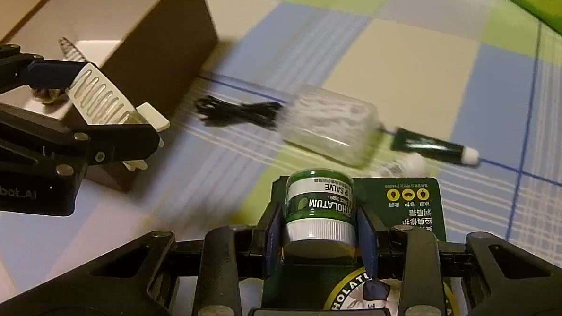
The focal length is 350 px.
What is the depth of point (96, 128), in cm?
13.9
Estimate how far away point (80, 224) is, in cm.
30.4
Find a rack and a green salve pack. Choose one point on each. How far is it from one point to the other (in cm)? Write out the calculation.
Rack: at (103, 101), depth: about 18.2 cm
Green salve pack: at (320, 212), depth: about 12.9 cm
Offset across the image: about 13.8 cm
Depth offset = 18.2 - 12.9 = 5.3 cm
Straight-line distance = sqrt(offset across the image^2 + depth offset^2) = sqrt(13.8^2 + 5.3^2) = 14.8 cm
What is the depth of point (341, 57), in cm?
41.7
